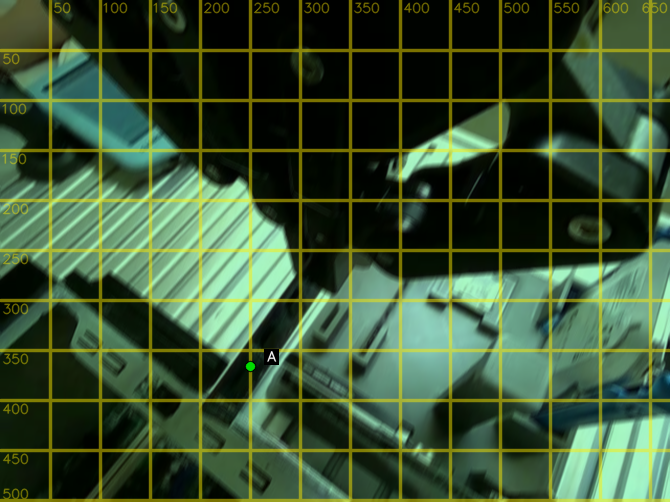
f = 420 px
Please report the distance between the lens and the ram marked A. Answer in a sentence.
The distance between the camera and the ram marked A comes out to 133 mm.
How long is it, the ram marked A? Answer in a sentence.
The length of the ram marked A is about 54 mm.
